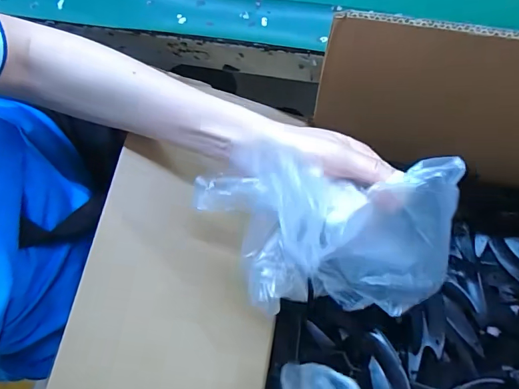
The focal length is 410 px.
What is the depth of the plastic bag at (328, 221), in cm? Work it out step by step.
Opposite edges: (194, 196), (456, 211)
Real span ≈ 17.2 cm
Span in the image = √((456 - 194)² + (211 - 196)²) = 262 px
Depth = focal length · real span / span in the image = 410 · 17.2 / 262 = 26.9 cm
